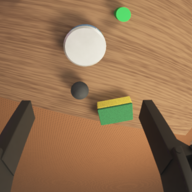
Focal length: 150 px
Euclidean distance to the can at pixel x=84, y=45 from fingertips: 18.8 centimetres
